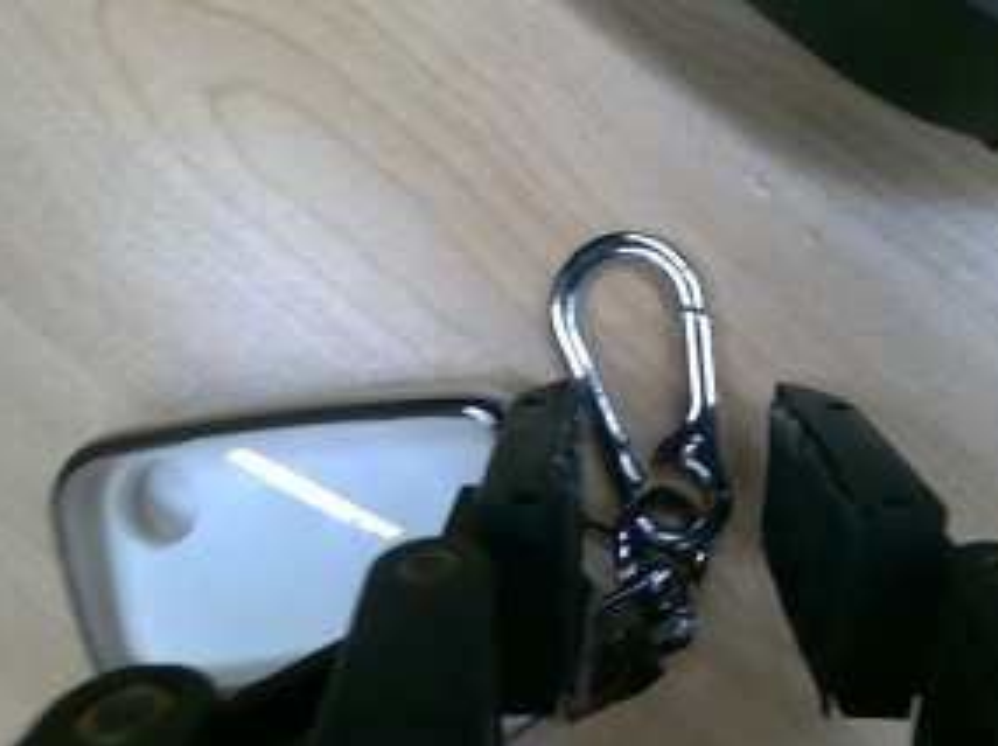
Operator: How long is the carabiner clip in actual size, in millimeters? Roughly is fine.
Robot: ~48 mm
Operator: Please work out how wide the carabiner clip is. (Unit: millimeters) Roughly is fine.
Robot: ~18 mm
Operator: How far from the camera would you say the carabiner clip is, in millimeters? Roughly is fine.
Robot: ~113 mm
